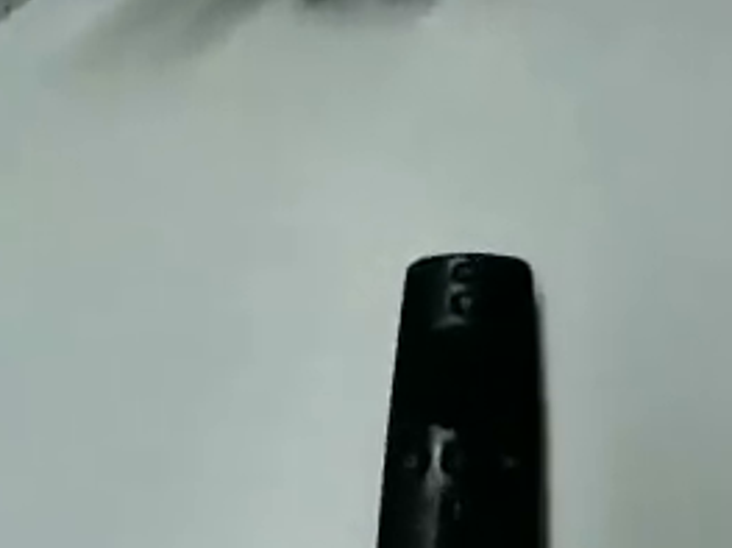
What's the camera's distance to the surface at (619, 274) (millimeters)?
184 millimeters
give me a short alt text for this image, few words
Dark handheld object on a pale surface
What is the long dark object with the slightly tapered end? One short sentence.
It looks like a black remote control.
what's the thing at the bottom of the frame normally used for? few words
probably controlling a device from a distance
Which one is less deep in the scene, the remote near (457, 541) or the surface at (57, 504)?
the remote near (457, 541)
